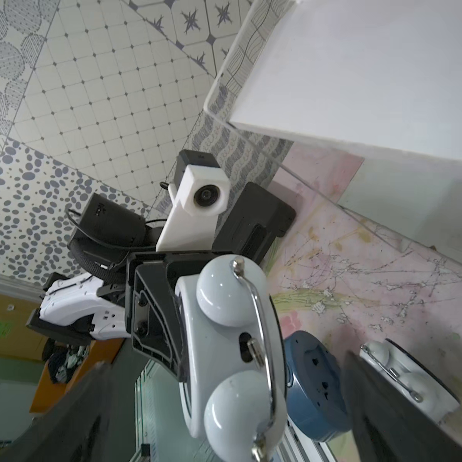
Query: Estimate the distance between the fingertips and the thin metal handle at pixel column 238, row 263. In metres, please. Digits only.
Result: 0.047
